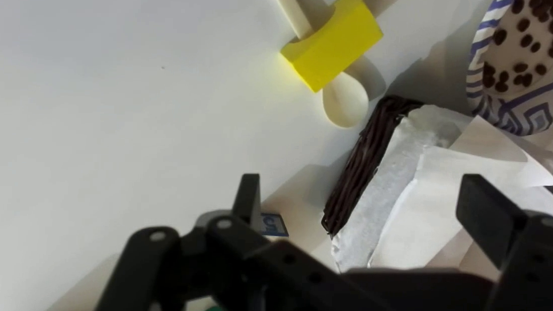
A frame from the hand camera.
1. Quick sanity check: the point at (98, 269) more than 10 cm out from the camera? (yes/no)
yes
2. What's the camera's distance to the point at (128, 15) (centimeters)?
It's 23.1 cm away.
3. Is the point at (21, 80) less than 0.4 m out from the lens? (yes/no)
yes
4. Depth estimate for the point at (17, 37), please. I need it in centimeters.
Close to 22.2 cm.
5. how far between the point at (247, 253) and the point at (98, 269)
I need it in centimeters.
Close to 27.1 cm.
